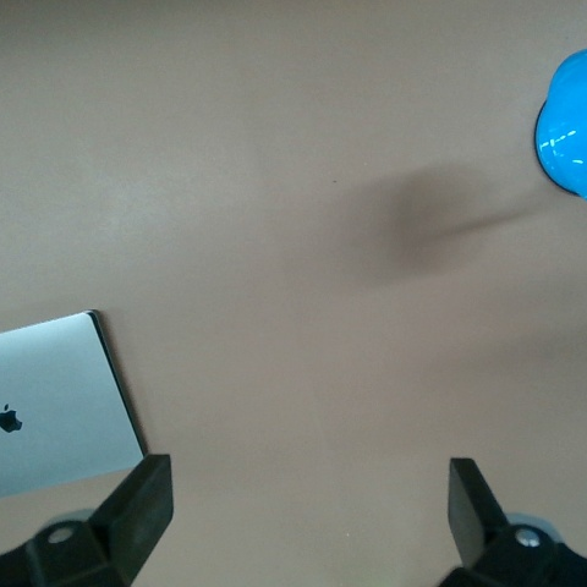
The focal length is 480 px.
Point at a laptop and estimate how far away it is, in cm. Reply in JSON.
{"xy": [42, 418], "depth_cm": 60.3}
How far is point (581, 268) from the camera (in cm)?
58.0
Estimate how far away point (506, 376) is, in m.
0.60
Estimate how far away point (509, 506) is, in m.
0.63
